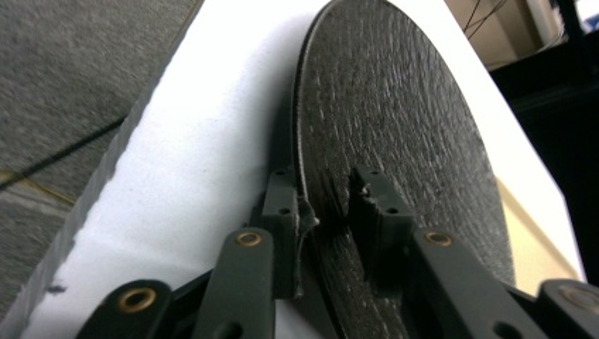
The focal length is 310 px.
point [185, 157] camera depth:
9.2 centimeters.
closer to viewer point [165, 223] vs point [397, 99]:
Point [165, 223].
point [577, 180] depth:
106.8 centimeters.
